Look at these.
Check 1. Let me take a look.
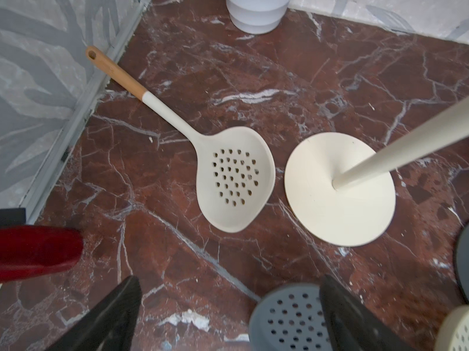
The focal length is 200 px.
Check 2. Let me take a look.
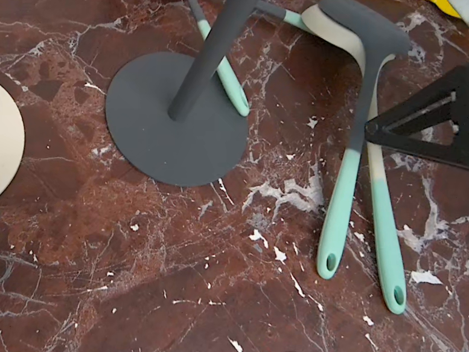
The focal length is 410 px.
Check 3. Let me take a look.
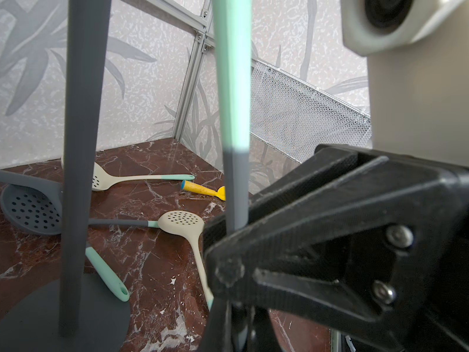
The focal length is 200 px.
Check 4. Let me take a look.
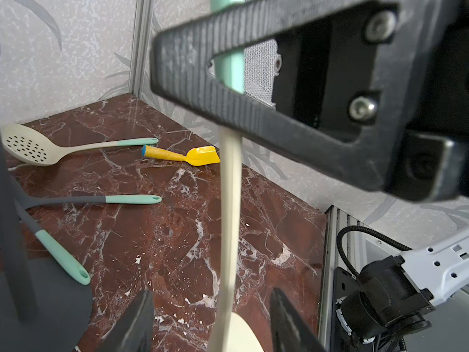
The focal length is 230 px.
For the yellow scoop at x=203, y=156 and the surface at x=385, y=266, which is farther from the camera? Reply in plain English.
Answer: The yellow scoop at x=203, y=156 is farther.
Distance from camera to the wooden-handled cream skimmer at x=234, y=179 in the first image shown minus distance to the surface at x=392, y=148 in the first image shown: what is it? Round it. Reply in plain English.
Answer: Around 0.07 m deeper.
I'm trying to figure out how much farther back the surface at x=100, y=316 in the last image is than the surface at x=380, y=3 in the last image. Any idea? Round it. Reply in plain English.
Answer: The surface at x=100, y=316 in the last image sits 0.23 m further back.
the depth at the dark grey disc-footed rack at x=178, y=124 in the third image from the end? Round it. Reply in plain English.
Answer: Somewhere near 0.39 m.
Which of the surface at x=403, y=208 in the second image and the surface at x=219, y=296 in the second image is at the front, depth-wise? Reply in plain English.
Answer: That's the surface at x=219, y=296 in the second image.
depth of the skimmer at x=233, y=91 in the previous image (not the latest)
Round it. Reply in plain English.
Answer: Estimated at 0.05 m.
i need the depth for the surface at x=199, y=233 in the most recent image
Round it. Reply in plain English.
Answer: About 0.46 m.
